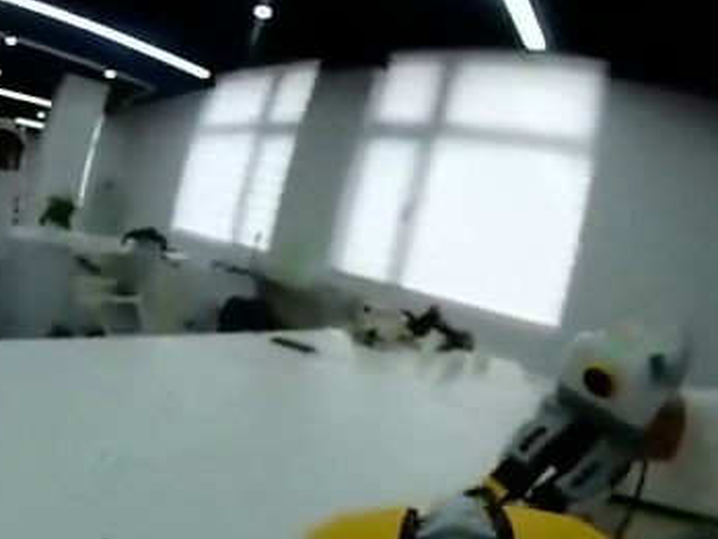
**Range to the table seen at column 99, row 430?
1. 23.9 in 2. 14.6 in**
1

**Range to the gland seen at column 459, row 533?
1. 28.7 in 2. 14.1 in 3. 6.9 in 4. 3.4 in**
4

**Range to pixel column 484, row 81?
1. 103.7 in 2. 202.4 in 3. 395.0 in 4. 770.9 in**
1

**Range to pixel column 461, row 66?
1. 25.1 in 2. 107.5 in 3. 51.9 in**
2

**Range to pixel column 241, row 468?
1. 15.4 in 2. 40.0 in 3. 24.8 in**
3

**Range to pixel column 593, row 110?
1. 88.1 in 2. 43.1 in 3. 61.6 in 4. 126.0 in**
1

